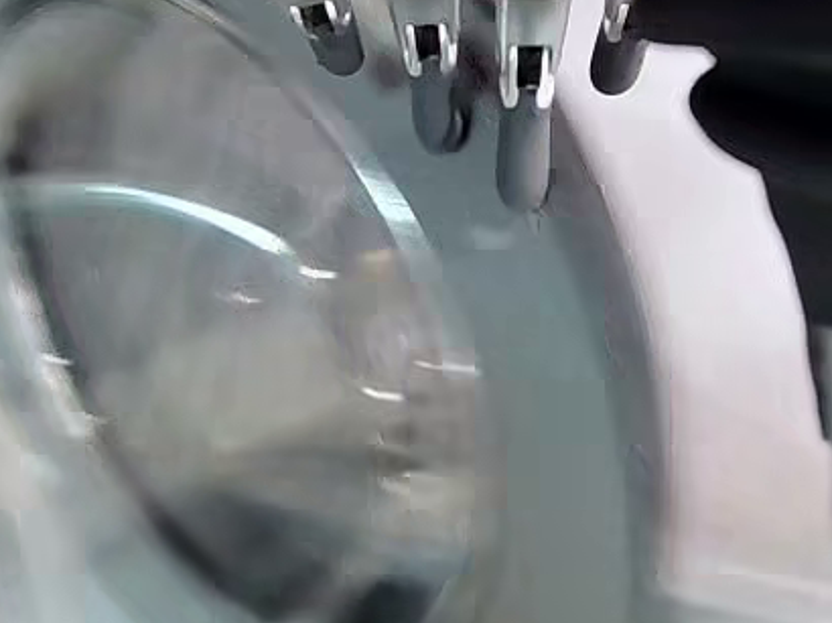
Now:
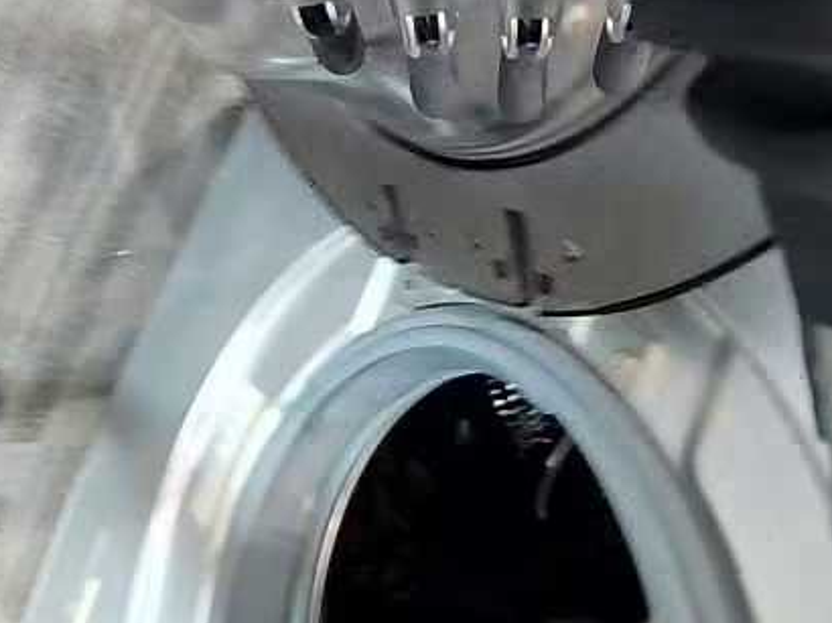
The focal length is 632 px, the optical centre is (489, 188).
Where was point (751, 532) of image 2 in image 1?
out of view
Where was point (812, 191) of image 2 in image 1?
on the gripper
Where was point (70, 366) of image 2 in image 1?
out of view
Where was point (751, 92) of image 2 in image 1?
on the gripper
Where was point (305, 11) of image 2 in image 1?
on the gripper
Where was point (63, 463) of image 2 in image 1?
out of view
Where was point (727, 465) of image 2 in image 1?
out of view
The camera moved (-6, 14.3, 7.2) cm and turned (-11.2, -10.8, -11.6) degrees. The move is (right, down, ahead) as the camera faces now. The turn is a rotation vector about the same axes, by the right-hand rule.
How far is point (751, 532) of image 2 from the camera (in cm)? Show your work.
In image 1: out of view, so can't triangulate
Depth ≈ 21.8 cm
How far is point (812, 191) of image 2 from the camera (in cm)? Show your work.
In image 1: it moves with the camera, so can't triangulate
Depth ≈ 6.2 cm
